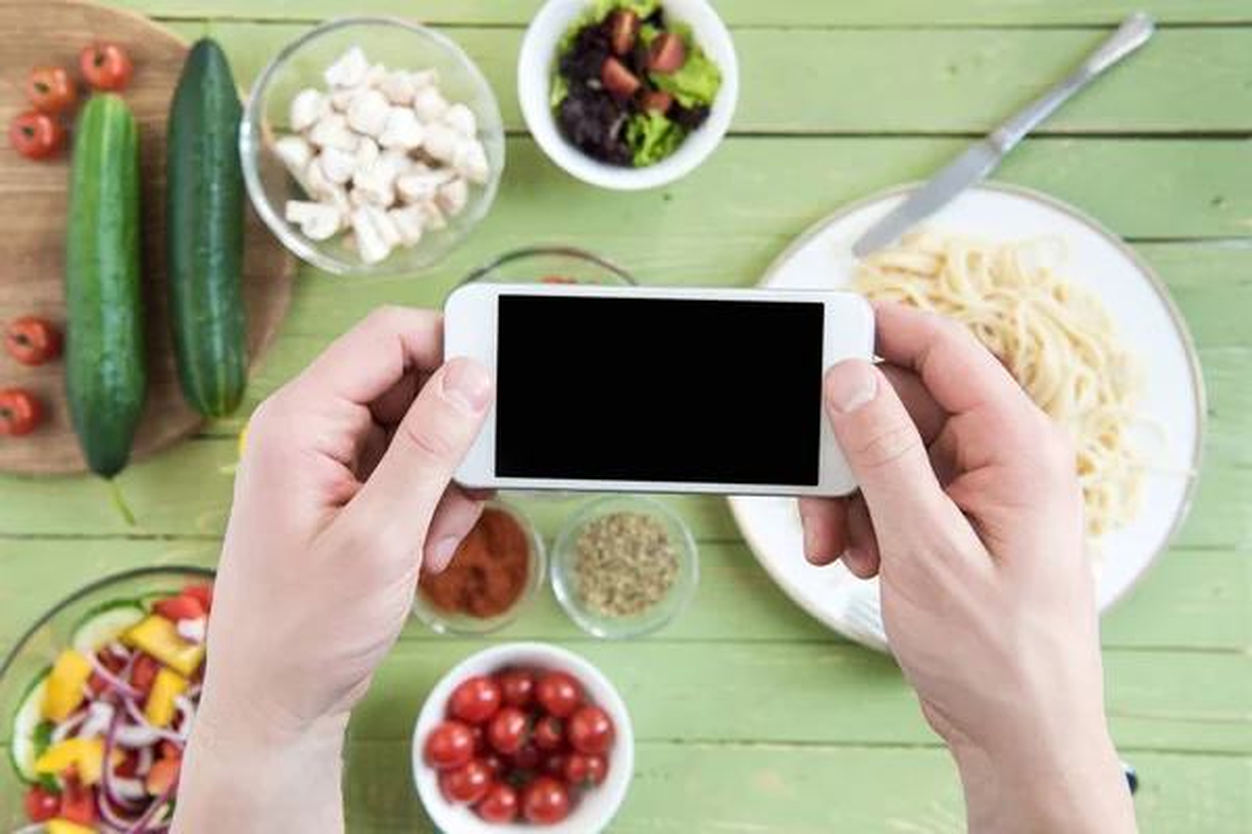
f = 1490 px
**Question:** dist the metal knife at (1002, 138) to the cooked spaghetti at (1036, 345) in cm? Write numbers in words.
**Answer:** twelve centimetres

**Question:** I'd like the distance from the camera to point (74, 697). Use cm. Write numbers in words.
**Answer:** eighty-one centimetres

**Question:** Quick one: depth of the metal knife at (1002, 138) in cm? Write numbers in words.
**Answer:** eighty-four centimetres

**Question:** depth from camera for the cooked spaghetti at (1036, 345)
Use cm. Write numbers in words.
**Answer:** eighty-three centimetres

